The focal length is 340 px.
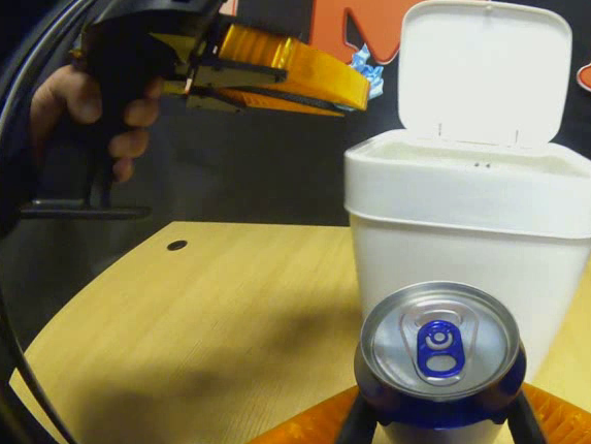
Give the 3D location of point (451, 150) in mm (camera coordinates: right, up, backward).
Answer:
(171, 97, -340)

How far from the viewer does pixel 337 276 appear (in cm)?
54.2

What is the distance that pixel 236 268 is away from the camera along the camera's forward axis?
0.609 m

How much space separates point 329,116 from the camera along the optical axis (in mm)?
600

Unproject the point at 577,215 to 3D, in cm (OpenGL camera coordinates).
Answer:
(16.3, 0.8, -14.3)

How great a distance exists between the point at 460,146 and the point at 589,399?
37.5cm

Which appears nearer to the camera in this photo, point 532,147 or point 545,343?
point 545,343

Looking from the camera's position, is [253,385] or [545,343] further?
[253,385]

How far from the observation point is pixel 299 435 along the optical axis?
0.325 ft

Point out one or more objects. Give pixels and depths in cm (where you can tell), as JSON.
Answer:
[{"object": "bin", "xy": [480, 225], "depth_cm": 17.8}, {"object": "desk", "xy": [206, 322], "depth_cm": 47.5}, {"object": "can", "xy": [438, 363], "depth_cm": 9.2}, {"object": "paper", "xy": [365, 69]}]

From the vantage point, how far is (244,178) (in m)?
0.766

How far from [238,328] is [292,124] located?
1.415 feet

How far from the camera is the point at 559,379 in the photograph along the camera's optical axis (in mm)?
244

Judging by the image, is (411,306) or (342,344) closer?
(411,306)

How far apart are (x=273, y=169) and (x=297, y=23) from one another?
349 mm

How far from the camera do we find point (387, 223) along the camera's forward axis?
0.212 m

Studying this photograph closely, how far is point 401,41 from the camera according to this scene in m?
0.316
